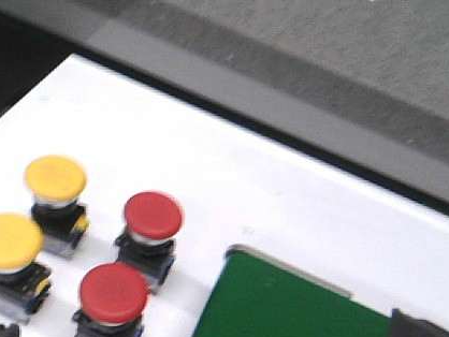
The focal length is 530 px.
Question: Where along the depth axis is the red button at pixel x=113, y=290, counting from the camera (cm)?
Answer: Roughly 28.7 cm.

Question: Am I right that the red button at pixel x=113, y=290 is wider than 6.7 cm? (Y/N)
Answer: N.

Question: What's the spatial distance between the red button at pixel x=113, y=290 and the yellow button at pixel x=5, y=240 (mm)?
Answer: Roughly 66 mm.

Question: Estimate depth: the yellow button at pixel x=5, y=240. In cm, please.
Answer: Roughly 29.2 cm.

